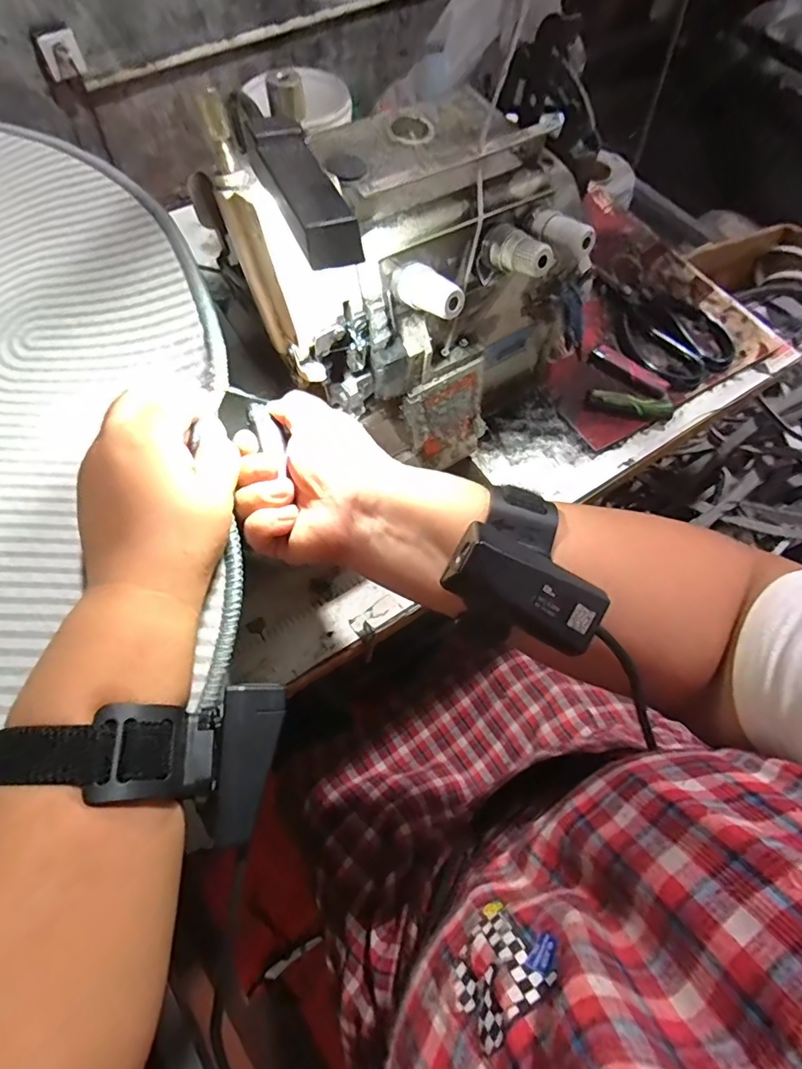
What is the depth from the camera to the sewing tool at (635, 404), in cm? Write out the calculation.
Opposite edges: (585, 398), (675, 411)
Actual size parallel to the image plane ≈ 8.6 cm
Size in the image = sqrt((675 - 585)^2 + (411 - 398)^2) = 91 px
Focal length ≈ 510 px
Distance from the camera = focal length * actual size / size in the image = 510 * 8.6 / 91 = 48.2 cm
